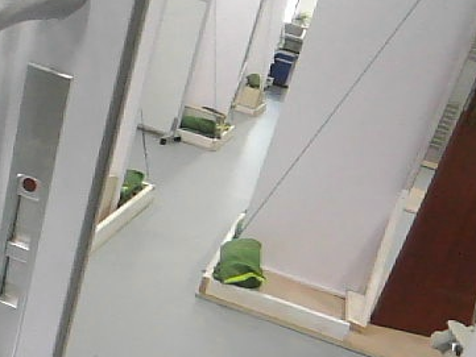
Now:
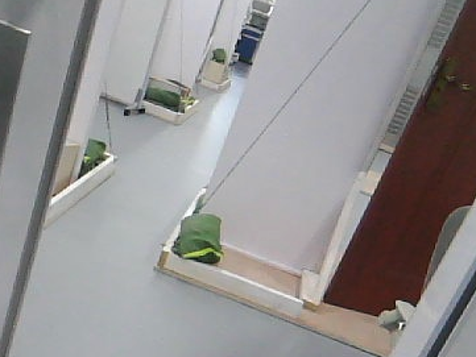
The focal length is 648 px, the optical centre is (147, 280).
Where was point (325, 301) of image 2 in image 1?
[372, 322]
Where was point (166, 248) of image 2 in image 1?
[207, 274]
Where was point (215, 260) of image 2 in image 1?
[257, 284]
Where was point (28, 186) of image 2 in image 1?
[73, 223]
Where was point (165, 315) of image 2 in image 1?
[208, 342]
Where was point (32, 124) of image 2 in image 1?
[75, 163]
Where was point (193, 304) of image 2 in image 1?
[236, 330]
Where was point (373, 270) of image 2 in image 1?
[421, 290]
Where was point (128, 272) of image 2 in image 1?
[170, 299]
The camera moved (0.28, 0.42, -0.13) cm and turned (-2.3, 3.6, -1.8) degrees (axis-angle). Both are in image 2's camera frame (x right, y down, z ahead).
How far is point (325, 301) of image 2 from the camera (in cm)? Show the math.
Same point in image 1: (372, 322)
Lens distortion: small
Without the rotation = (372, 322) rotated by (2.3, -3.6, 1.8) degrees = (326, 302)
Parallax in x = 326 - 325 = 1 px, too small to triangulate
Depth by eye ~ 294.2 cm
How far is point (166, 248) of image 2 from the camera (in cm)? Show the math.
Same point in image 1: (207, 274)
Lens distortion: small
Without the rotation = (207, 274) rotated by (2.3, -3.6, 1.8) degrees = (167, 249)
Parallax in x = 167 - 166 = 1 px, too small to triangulate
Depth by eye ~ 273.2 cm
